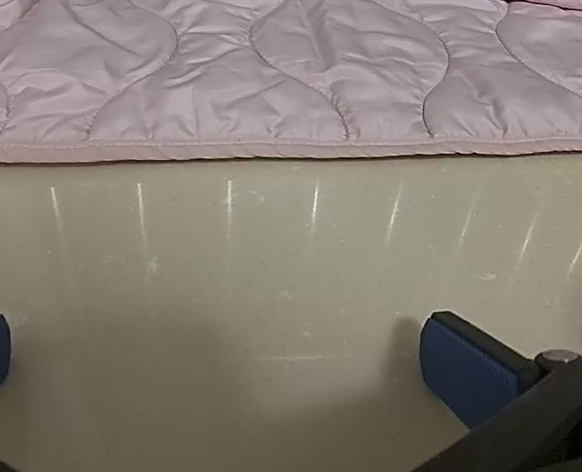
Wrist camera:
Q: I'd like the distance from the camera to point [265, 304]. (in cm) A rough figure will do. Digits only.
A: 17
Q: What's the distance from my viewpoint to point [319, 151]? (in cm) A rough figure will do. Digits only.
A: 22
Q: Say the depth of point [70, 38]. (in cm) A rough figure will do. Digits only.
A: 25
